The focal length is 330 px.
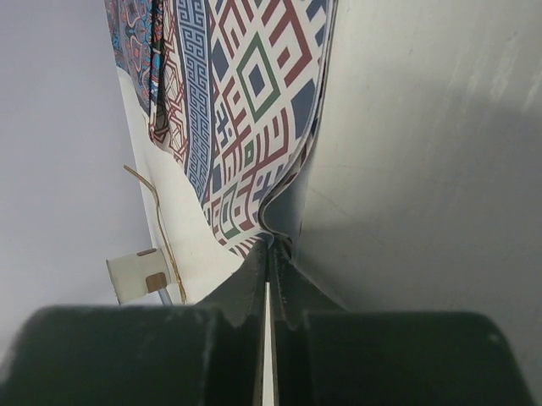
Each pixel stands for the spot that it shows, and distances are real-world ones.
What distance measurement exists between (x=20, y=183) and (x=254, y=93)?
1.946 ft

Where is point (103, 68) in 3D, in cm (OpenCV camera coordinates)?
(-26.9, -22.2, 52.3)

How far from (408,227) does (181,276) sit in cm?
38.8

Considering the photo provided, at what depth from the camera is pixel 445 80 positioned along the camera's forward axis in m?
0.06

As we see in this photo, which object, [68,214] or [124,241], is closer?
[68,214]

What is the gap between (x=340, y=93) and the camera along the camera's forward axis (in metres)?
0.09

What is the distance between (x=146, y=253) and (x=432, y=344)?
55.1 cm

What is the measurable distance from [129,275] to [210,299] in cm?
47.7

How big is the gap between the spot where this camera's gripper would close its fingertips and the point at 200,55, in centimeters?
9.7

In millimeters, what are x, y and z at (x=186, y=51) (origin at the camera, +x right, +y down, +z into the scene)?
(-44, -82, 171)

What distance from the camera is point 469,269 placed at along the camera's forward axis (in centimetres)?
6.6

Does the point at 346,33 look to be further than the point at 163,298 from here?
No

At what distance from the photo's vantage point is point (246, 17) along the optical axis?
0.377 feet

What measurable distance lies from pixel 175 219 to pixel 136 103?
147 mm

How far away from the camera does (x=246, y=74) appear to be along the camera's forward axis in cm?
12.6

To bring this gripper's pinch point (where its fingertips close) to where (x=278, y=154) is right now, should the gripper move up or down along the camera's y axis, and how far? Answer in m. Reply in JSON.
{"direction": "up", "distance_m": 0.036}

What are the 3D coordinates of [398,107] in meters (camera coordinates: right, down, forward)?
(0.027, -0.022, 0.071)

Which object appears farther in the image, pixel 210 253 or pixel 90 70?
pixel 90 70

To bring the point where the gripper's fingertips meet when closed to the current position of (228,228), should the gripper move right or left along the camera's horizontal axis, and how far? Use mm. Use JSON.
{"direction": "left", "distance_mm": 21}

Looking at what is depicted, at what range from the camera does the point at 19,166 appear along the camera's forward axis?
53.6cm

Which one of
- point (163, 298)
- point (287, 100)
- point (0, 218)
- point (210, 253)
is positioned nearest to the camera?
point (287, 100)

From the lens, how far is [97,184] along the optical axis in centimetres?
61.6

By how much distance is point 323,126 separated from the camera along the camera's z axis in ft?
0.31

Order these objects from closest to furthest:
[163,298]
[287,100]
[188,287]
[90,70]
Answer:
[287,100], [188,287], [90,70], [163,298]

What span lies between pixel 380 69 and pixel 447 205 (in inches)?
1.29

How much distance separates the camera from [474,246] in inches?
2.53

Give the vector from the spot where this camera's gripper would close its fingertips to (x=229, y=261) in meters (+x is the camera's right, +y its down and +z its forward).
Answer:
(-0.027, 0.018, 0.066)
